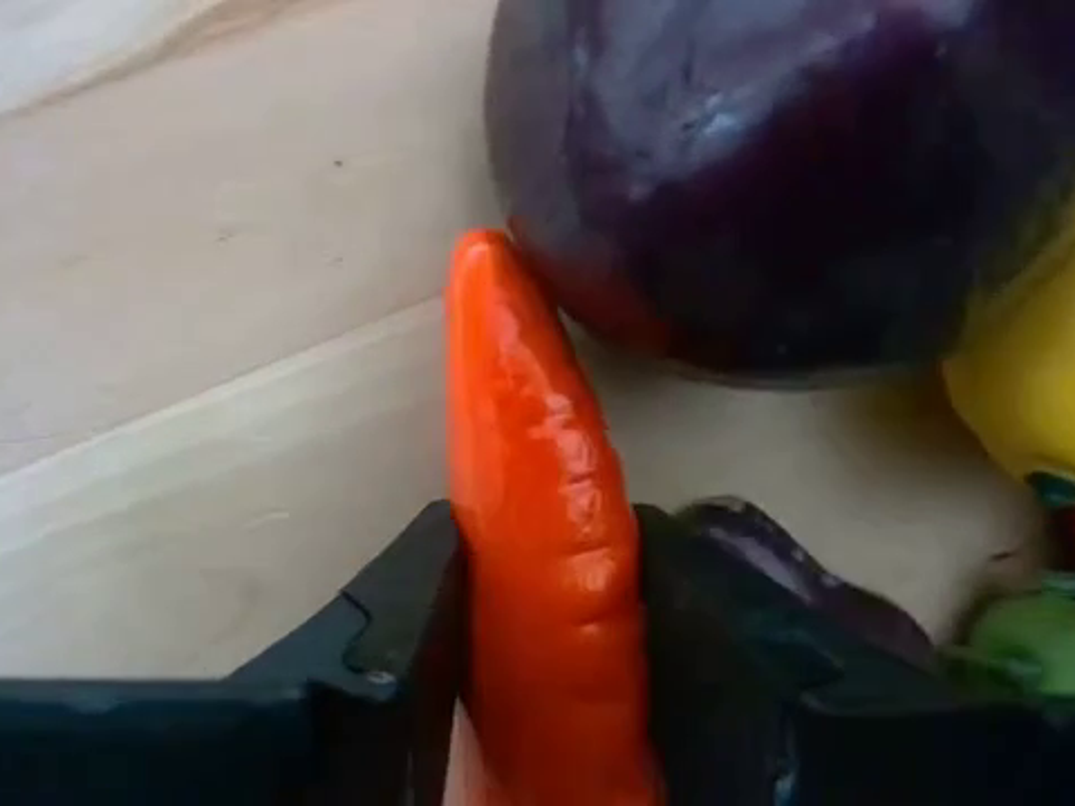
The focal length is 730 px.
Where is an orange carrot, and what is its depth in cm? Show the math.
Pixel: (536, 480)
Opposite edges: (462, 526), (632, 512)
Apparent size = √((632 - 462)² + (526 - 512)²) = 171 px
True size ≈ 2.1 cm
Depth = focal length × true size / apparent size = 730 × 2.1 / 171 = 9.0 cm
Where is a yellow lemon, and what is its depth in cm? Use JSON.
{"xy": [1055, 377], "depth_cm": 8.6}
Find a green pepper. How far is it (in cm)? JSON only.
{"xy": [1064, 648], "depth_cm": 10.6}
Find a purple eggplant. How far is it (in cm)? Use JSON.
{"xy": [796, 169], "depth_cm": 7.0}
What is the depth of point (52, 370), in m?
0.114
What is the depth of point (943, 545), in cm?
12.6
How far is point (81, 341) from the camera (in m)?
0.113
